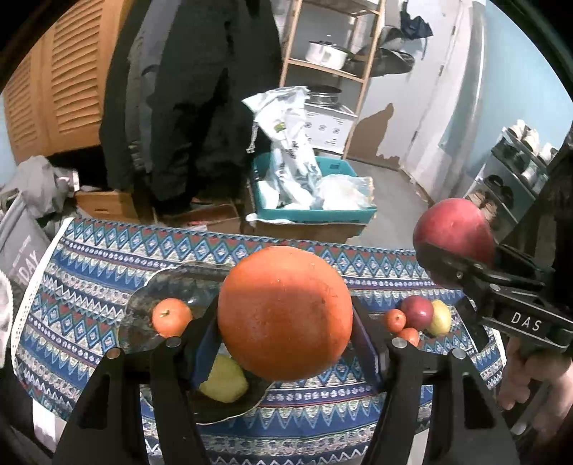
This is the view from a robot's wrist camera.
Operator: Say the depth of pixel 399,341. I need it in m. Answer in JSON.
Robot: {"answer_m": 0.070}
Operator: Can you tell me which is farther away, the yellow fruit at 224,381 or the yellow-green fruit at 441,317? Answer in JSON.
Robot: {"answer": "yellow-green fruit"}
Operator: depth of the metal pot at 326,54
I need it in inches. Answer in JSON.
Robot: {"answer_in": 21.0}
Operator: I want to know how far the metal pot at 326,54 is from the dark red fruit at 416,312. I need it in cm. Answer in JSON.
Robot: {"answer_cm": 79.6}
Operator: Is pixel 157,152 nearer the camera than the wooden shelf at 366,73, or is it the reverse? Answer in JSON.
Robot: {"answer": "pixel 157,152"}
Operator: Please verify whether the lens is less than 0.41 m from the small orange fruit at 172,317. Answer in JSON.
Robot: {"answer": true}
